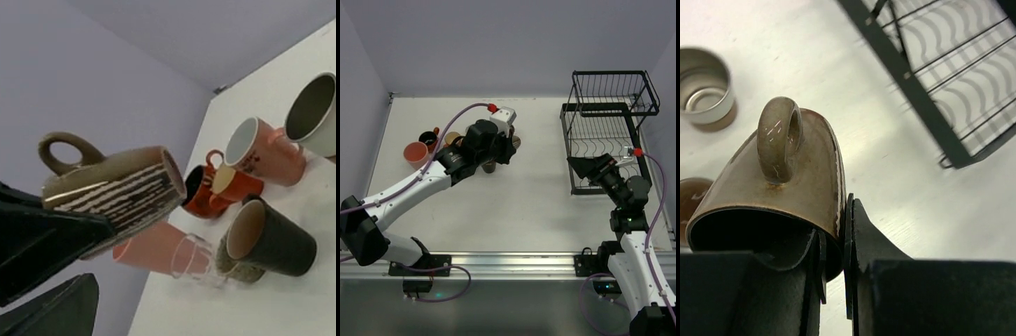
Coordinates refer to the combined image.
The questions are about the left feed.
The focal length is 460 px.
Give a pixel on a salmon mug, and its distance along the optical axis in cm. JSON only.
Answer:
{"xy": [268, 151], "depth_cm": 52.3}

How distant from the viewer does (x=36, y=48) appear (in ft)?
3.035

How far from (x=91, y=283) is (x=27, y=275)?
6.64 inches

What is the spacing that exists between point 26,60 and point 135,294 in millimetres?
490

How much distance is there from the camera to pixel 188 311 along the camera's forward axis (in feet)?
2.185

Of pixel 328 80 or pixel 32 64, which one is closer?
pixel 328 80

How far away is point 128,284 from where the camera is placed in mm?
902

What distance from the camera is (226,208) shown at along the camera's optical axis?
27.58 inches

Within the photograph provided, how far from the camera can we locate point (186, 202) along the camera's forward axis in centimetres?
71.7

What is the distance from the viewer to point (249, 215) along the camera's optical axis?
0.480 metres

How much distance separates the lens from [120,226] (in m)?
0.306

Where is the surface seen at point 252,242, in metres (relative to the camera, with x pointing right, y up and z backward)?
(0.085, -0.075, -0.450)

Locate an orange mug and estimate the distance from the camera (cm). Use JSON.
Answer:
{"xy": [217, 190], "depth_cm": 62.7}

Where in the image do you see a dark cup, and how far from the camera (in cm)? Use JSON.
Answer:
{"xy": [272, 238], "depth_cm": 43.6}

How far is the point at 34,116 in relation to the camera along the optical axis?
2.951 ft

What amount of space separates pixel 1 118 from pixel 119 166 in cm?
63.0

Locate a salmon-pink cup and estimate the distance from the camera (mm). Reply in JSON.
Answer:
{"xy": [145, 248], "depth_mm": 641}

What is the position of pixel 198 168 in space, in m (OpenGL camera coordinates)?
(0.049, -0.001, -0.724)

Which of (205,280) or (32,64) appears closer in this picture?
(205,280)

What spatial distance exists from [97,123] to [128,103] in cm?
8.1

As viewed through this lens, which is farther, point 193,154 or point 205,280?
point 193,154
